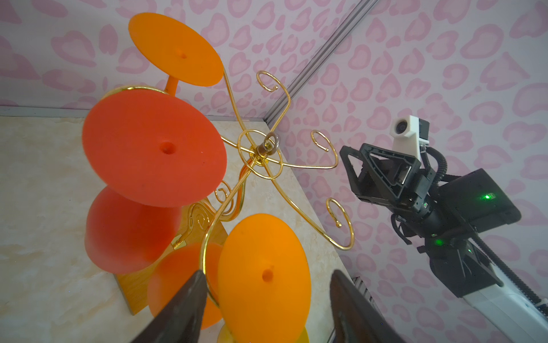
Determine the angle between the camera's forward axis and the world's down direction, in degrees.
53°
